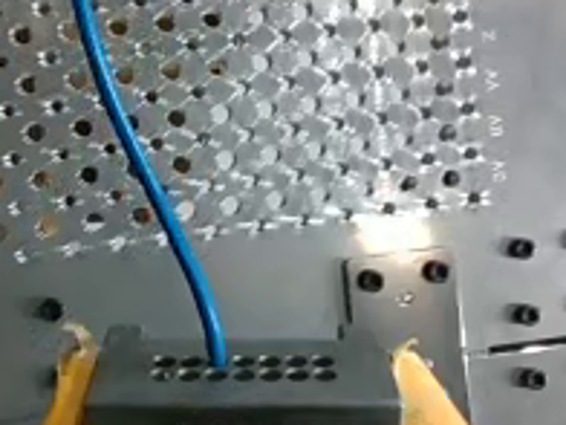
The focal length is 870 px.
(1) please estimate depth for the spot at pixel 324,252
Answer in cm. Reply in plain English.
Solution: Roughly 38.6 centimetres from the viewpoint.
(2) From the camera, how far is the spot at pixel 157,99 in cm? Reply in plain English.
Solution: It's about 37.1 centimetres away.
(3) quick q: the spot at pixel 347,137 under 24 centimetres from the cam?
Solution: No
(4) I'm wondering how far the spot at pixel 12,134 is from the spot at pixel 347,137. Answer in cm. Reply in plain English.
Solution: About 14.4 centimetres, straight-line.
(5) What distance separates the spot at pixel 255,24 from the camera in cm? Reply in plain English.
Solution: Around 37.9 centimetres.
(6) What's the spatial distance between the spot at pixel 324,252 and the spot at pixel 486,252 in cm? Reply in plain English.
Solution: Best guess: 7.5 centimetres.
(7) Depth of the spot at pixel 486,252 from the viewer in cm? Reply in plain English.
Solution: I'd estimate 40.1 centimetres.
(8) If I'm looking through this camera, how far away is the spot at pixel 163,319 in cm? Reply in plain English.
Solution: Somewhere near 37.2 centimetres.
